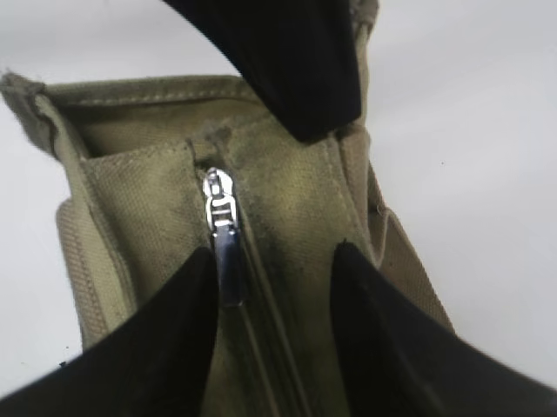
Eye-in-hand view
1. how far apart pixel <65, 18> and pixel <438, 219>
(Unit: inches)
Approx. 13.3in.
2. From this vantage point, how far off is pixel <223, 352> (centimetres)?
Approx. 12.8cm.
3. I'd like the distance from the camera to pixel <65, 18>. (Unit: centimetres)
Approx. 35.5cm.
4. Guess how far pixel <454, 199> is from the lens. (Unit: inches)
Approx. 12.6in.
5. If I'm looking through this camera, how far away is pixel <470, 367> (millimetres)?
Approx. 65mm.
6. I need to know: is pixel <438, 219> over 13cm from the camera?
Yes.
